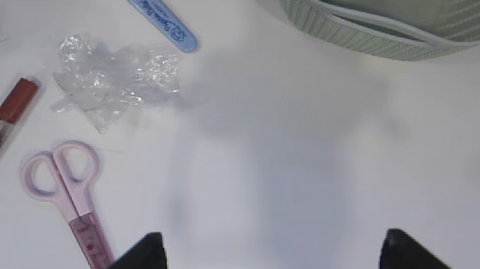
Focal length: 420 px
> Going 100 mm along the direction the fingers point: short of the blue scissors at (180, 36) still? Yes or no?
yes
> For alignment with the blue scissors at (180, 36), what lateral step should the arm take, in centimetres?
6.5 cm left
